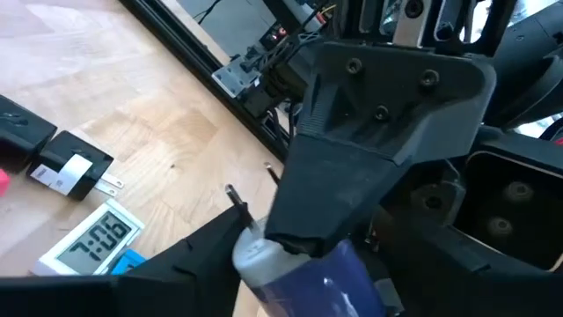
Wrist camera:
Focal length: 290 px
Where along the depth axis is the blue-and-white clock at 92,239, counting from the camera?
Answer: 7.5 inches
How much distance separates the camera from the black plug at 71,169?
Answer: 7.5 inches
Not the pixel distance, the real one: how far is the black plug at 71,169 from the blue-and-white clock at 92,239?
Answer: 1.9 inches
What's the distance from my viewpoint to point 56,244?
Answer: 7.3 inches
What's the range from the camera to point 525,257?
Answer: 4.7 inches
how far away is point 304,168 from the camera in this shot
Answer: 2.8 inches
